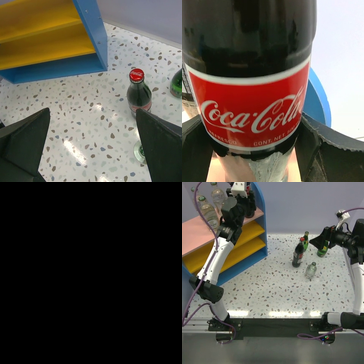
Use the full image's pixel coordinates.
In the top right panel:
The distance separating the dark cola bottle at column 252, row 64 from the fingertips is 91 mm.
